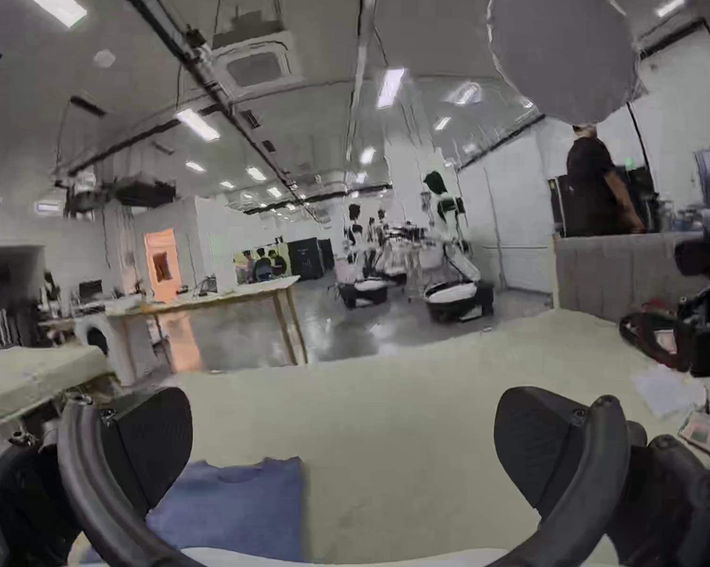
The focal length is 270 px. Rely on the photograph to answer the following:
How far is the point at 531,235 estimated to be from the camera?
102.78 inches

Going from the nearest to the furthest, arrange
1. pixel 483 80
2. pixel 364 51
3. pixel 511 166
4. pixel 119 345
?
pixel 119 345, pixel 511 166, pixel 364 51, pixel 483 80

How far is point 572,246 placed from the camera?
0.968m

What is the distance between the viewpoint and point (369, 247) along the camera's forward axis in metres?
3.906

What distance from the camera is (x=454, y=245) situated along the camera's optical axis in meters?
2.584

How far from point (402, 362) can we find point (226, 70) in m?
3.439

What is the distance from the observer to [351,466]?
52.8 centimetres

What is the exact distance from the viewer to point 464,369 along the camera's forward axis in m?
0.871

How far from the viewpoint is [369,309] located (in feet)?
12.734

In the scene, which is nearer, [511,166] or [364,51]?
[511,166]

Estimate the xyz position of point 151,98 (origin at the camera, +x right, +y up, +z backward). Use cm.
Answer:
(-450.1, 398.4, -377.0)

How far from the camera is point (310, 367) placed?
3.753 feet

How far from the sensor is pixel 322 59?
439.6 cm

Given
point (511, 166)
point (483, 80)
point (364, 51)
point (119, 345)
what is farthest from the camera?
point (483, 80)

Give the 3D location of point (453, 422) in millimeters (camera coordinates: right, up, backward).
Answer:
(255, -364, -615)

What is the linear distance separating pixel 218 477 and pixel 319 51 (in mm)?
6396

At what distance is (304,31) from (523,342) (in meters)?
5.762

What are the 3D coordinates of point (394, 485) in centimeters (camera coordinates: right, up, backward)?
(8.4, -41.5, -45.1)

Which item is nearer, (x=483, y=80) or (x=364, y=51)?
(x=364, y=51)

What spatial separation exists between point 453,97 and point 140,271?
10.697m

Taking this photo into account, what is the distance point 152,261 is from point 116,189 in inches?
95.60

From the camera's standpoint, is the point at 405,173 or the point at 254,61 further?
the point at 405,173

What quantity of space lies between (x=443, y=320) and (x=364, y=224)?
1.986m
